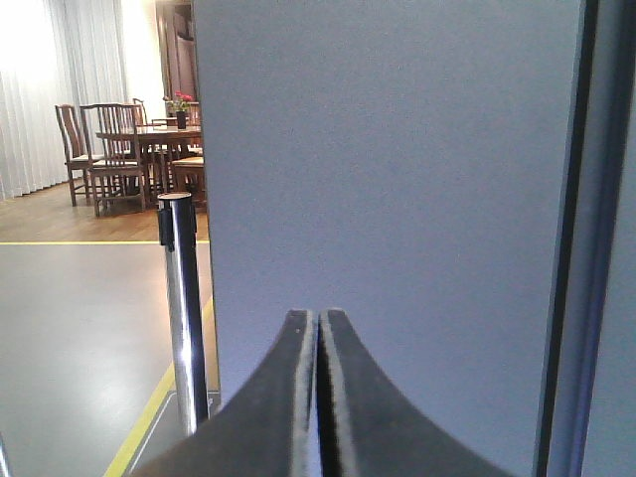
The z-distance from the camera to the spot at [281, 371] is 8.7cm.
The camera's distance to the spot at [404, 285] comes out to 54.6cm.
Between the spot at [432, 22] and the spot at [476, 101], the distance is 8.8cm.
From the lens, the spot at [223, 15] is about 47.3cm away.
